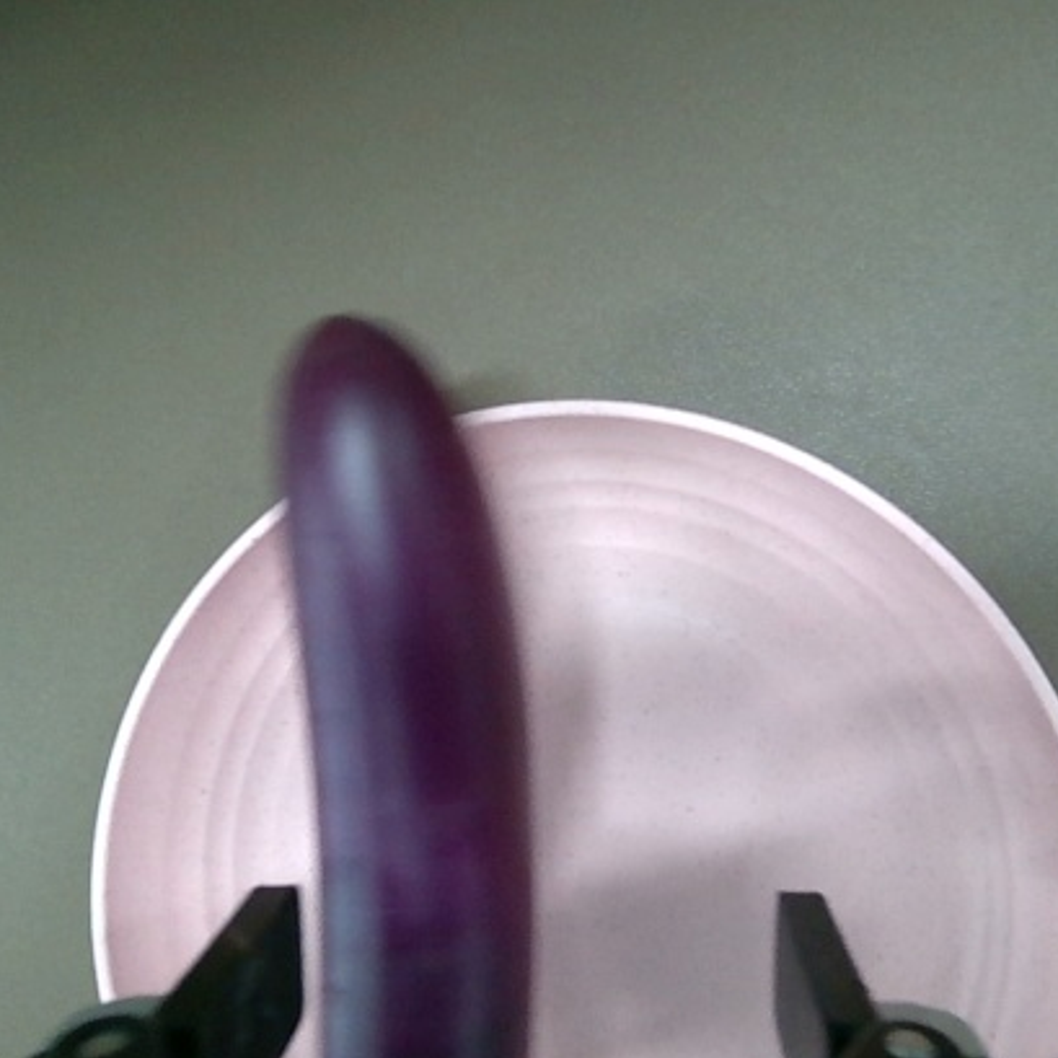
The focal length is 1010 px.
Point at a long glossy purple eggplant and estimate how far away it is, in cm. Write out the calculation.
Position in the image: (402, 601)
Endpoints: (313, 743), (522, 731)
Size in the image = √((522 − 313)² + (743 − 731)²) = 209 px
True size ≈ 3.6 cm
Distance = focal length × true size / size in the image = 1010 × 3.6 / 209 = 17.4 cm
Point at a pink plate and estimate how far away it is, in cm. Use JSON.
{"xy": [782, 697], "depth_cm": 19.8}
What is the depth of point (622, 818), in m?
0.204
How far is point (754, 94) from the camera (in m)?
0.213
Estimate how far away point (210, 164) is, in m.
0.232
